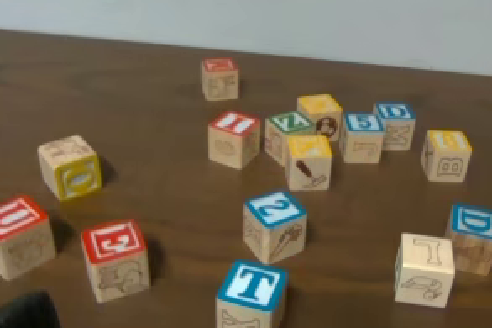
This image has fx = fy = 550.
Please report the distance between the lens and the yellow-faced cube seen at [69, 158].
36.1 centimetres
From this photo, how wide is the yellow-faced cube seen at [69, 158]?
3.8 centimetres
